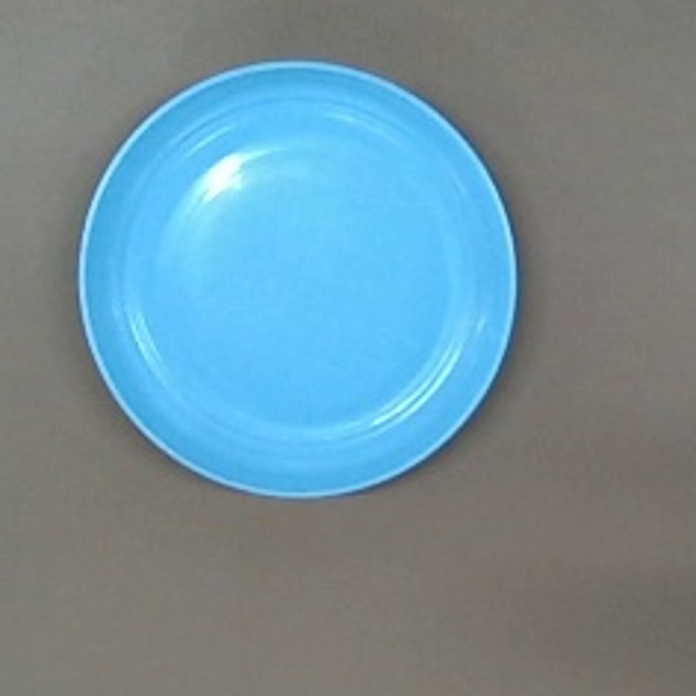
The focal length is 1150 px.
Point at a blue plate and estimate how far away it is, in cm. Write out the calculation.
Pixel: (299, 278)
Endpoints: (78, 280), (517, 280)
Apparent span = 517 - 78 = 439 px
Actual span ≈ 20.2 cm
Depth = focal length × actual span / apparent span = 1150 × 20.2 / 439 = 52.9 cm
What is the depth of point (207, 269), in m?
0.54
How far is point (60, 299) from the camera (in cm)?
54.5
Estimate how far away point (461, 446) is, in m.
0.56
